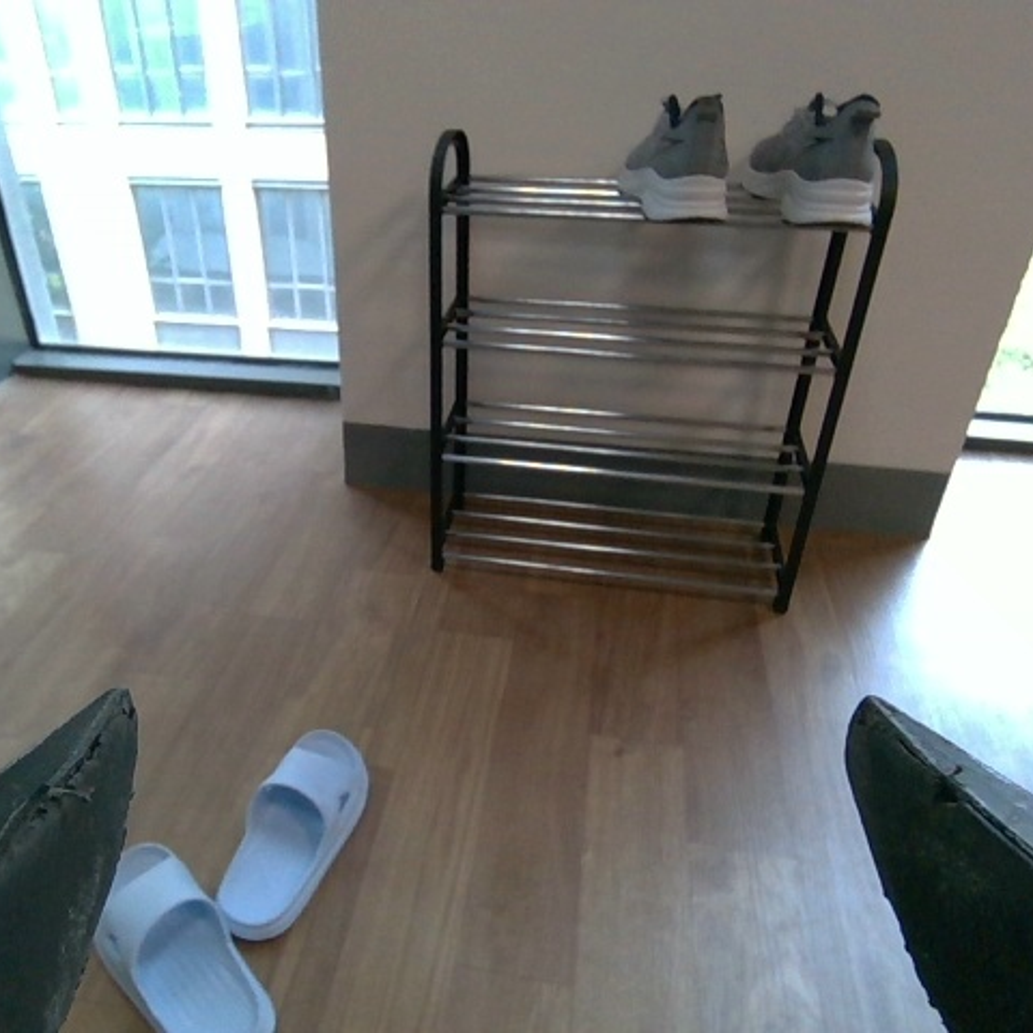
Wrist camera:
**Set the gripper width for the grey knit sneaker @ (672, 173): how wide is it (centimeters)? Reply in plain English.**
Measured across, the grey knit sneaker @ (672, 173) comes to 10.3 cm.

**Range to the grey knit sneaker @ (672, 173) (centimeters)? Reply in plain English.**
The camera is separated from the grey knit sneaker @ (672, 173) by 83.1 cm.

